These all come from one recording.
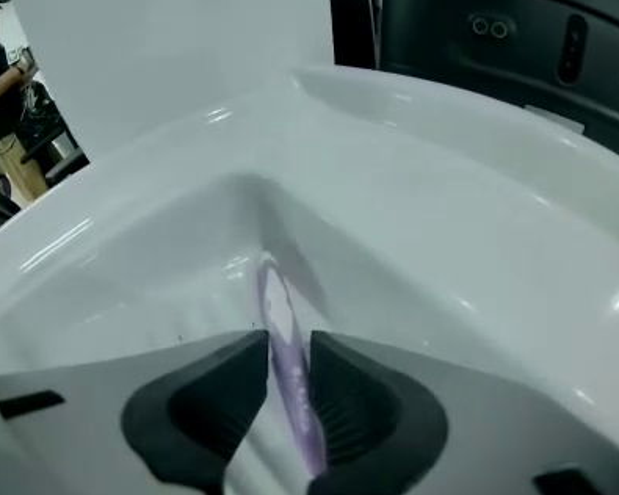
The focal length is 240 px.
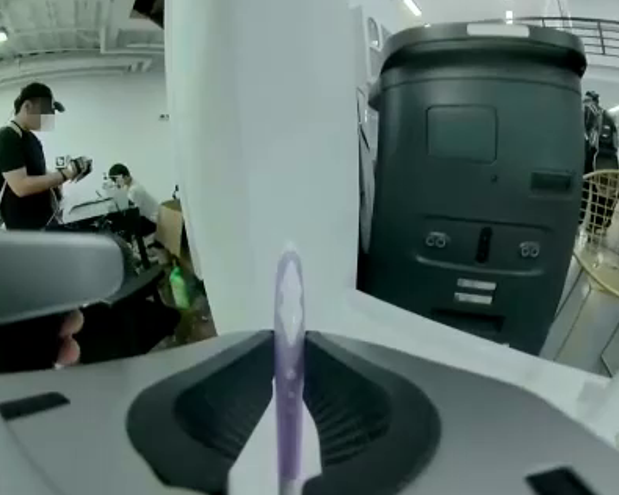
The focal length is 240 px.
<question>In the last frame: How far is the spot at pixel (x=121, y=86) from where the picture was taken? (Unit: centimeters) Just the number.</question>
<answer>244.3</answer>
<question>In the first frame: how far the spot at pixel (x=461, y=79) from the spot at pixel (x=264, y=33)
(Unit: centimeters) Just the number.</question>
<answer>29.3</answer>
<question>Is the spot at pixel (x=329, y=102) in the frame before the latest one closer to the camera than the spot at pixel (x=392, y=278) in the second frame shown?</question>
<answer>yes</answer>
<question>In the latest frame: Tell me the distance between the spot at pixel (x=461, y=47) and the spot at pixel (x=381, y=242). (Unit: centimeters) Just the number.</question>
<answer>50.6</answer>
